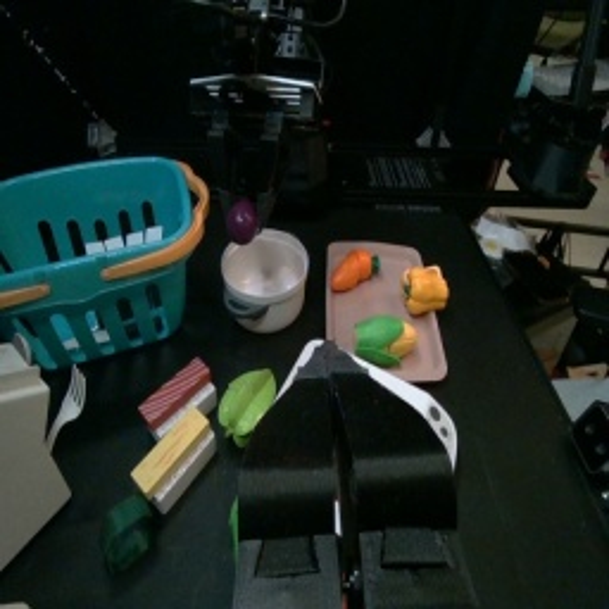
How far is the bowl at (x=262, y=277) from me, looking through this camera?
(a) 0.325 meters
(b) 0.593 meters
(b)
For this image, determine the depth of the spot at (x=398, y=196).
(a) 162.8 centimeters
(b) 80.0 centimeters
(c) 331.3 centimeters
(b)
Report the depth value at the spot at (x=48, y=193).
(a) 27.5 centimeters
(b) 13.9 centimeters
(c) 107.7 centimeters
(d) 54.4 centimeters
(d)
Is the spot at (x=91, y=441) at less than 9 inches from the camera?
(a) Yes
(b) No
(b)
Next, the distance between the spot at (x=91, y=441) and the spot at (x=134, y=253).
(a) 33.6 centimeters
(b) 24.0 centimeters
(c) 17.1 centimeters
(c)
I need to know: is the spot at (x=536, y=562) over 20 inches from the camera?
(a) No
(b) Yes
(a)
